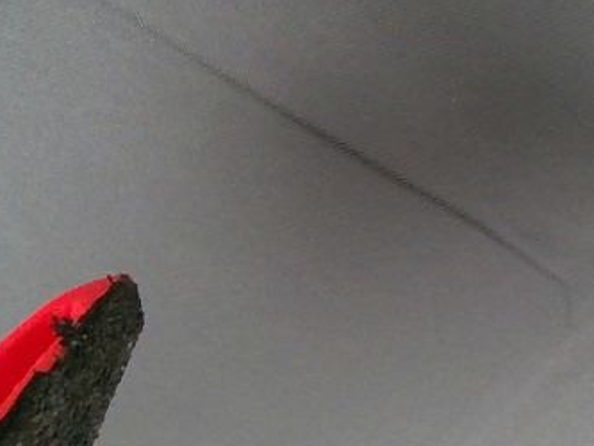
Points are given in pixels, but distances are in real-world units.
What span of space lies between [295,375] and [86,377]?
13.5 cm

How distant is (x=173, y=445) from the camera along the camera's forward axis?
0.234 m

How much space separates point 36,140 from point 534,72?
123 millimetres

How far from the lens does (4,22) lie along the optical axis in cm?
16.4

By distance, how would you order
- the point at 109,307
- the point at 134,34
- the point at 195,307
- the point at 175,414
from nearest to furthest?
1. the point at 109,307
2. the point at 134,34
3. the point at 195,307
4. the point at 175,414

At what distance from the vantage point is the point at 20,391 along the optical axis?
76 millimetres

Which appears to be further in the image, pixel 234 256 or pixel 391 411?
pixel 391 411

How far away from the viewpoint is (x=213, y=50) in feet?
0.543

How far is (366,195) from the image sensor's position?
0.184 metres

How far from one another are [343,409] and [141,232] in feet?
0.278

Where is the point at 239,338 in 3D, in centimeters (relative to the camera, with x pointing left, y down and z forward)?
(1.5, 3.3, 21.1)

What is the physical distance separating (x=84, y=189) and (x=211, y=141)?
0.115 ft

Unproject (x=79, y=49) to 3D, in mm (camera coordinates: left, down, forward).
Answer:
(49, -40, 167)

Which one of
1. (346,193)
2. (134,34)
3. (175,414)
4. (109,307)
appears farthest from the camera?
(175,414)

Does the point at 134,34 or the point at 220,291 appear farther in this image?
the point at 220,291

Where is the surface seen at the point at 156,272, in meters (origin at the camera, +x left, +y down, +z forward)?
(0.037, 0.013, 0.200)

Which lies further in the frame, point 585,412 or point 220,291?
point 585,412

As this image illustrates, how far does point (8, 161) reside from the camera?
7.21 inches

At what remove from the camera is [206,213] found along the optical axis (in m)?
0.189

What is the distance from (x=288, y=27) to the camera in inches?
6.36

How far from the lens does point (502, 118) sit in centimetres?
17.1

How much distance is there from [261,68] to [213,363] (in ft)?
0.305

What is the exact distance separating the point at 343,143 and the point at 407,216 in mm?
28
